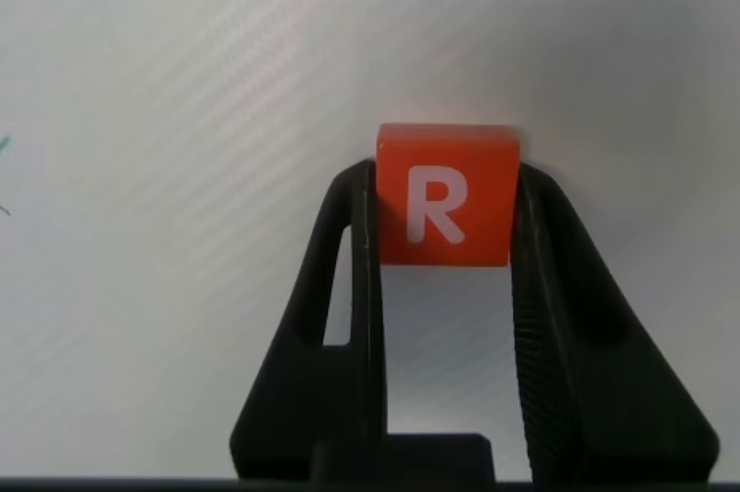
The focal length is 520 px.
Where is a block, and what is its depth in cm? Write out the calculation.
Location: (444, 163)
Edges: (379, 193), (514, 196)
Size in pixels = sqrt((514 - 379)**2 + (196 - 193)**2) = 135 px
Actual size ~ 2.8 cm
Distance = focal length * actual size / size in pixels = 520 * 2.8 / 135 = 10.8 cm
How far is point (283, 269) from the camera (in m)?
0.13
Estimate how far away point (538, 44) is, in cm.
10.8
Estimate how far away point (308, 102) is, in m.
0.11
